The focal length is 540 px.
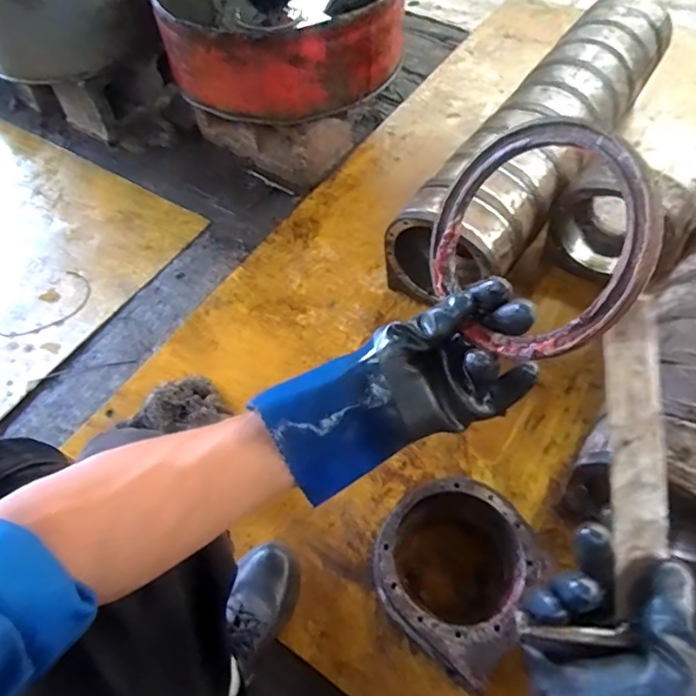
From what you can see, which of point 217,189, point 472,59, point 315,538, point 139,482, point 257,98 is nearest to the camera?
point 139,482

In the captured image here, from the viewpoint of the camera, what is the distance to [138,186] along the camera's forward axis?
127.8 centimetres

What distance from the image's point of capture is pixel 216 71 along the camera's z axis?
1.07m

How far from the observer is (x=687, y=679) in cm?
30.6

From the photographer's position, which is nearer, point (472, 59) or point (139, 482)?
point (139, 482)

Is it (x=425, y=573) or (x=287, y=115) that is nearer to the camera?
(x=425, y=573)

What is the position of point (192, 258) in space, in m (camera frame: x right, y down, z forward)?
(-0.343, -0.196, 1.164)

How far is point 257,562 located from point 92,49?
113.7 cm

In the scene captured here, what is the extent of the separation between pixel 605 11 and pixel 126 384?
1.32 meters

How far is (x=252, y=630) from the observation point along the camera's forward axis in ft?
2.35

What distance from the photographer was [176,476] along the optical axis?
0.36 meters

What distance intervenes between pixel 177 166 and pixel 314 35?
51.4cm

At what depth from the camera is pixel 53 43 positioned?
1.15m

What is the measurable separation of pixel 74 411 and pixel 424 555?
2.171ft

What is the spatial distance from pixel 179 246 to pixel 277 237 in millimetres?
220

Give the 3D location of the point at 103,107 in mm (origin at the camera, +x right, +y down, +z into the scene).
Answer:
(-611, -599, 1309)

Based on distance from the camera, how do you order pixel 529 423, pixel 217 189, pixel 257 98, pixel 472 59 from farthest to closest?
pixel 472 59, pixel 217 189, pixel 257 98, pixel 529 423

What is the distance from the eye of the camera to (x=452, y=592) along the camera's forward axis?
2.842ft

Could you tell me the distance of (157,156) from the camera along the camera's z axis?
53.22 inches

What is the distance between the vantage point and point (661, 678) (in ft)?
1.01

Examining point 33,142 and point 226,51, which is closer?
point 226,51

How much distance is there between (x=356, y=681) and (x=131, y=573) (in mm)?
535

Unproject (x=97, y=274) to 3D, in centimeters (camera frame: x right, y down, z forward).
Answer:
(-54.1, -15.8, 113.3)
